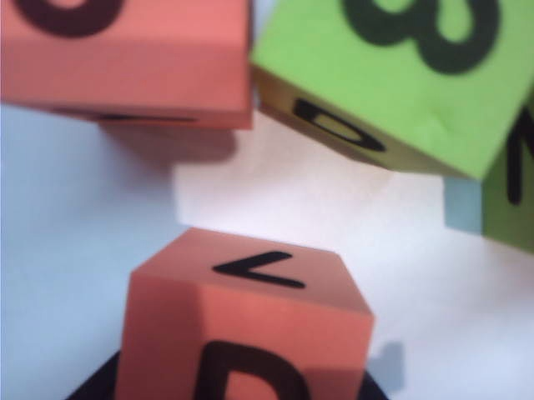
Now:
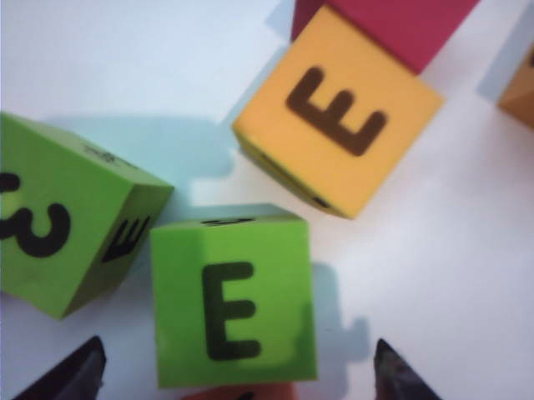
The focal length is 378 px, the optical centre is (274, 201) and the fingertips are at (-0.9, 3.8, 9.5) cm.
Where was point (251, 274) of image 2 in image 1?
out of view
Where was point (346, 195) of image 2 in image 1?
out of view
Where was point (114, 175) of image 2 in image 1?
out of view
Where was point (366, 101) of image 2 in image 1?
out of view
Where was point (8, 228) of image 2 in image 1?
[403, 26]
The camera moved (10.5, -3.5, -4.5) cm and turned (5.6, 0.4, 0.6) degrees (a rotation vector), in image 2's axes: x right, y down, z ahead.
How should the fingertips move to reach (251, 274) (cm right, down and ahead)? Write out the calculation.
In image 1: out of view, so can't triangulate
Depth ≈ 12.2 cm
Right of the camera = (x - centre x) * depth / focal length = (251 - 274) * 12.2 / 378 = -0.7 cm
Down from the camera = (y - centre y) * depth / focal length = (274 - 201) * 12.2 / 378 = 2.4 cm
From the fingertips = (right, down, depth) - fingertips = (-0.7, 2.4, 12.2) - (-0.9, 3.8, 9.5) = (0.2, -1.4, 2.7) cm
Is that point where the fingertips would close? no
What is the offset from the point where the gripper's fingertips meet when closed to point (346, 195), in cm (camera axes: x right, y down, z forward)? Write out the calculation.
In image 1: out of view, so can't triangulate
Depth ≈ 12.3 cm
Right of the camera = (x - centre x) * depth / focal length = (346 - 274) * 12.3 / 378 = 2.3 cm
Down from the camera = (y - centre y) * depth / focal length = (195 - 201) * 12.3 / 378 = -0.2 cm
From the fingertips = (right, down, depth) - fingertips = (2.3, -0.2, 12.3) - (-0.9, 3.8, 9.5) = (3.2, -4.0, 2.8) cm
Is that point where the fingertips would close? no
